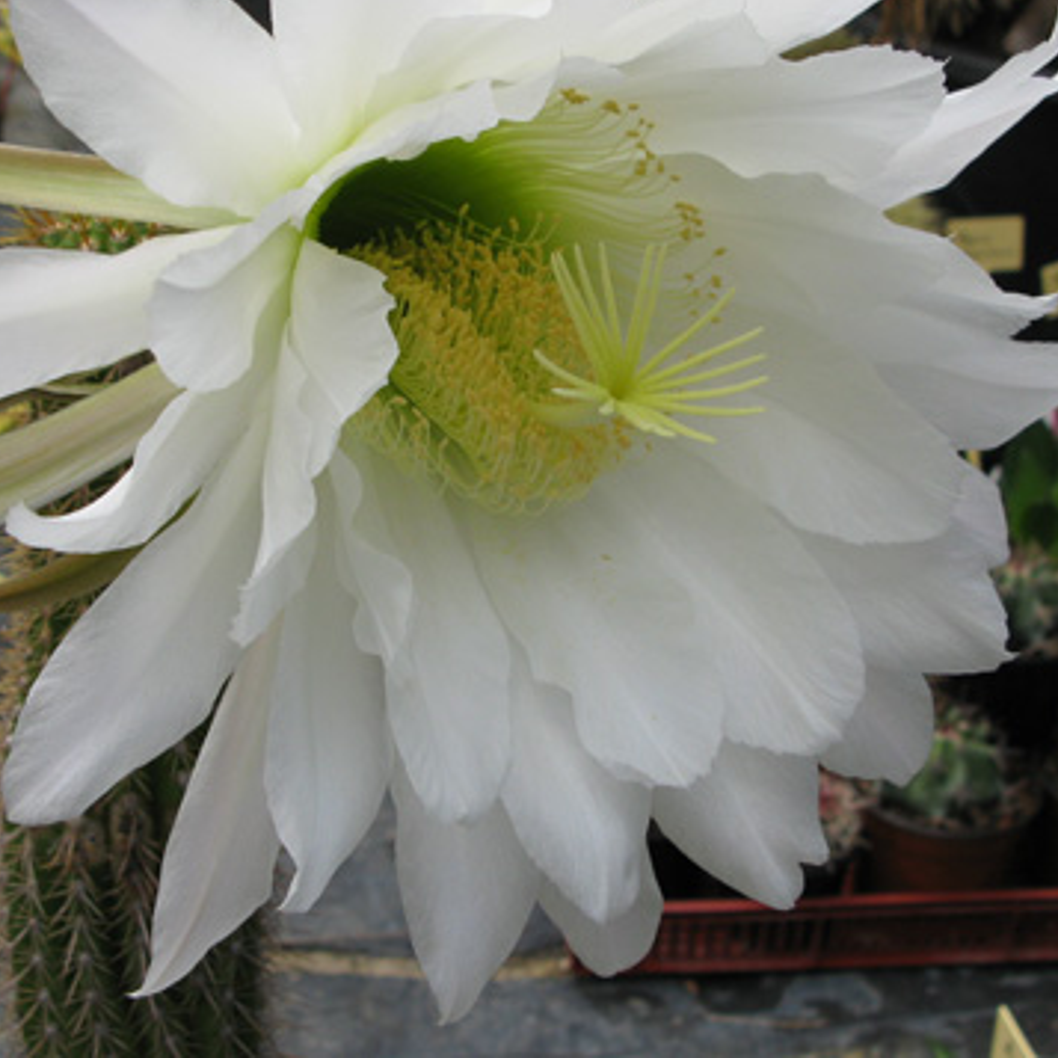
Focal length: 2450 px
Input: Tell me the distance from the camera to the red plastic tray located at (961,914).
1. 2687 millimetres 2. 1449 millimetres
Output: 2.
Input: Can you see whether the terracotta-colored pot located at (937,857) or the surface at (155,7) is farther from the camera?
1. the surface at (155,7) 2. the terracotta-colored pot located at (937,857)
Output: 2.
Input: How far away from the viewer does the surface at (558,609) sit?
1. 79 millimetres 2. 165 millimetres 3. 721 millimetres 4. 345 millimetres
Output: 3.
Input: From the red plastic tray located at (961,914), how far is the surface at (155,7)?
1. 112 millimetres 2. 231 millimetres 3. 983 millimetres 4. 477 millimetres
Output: 3.
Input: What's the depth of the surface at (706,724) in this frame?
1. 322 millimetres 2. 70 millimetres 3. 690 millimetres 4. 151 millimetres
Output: 3.
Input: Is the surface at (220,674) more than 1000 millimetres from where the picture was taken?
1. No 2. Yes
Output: 1.
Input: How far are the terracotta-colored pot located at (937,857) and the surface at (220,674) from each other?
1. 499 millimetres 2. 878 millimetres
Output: 2.
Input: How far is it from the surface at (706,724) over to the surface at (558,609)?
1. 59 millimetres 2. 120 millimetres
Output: 1.
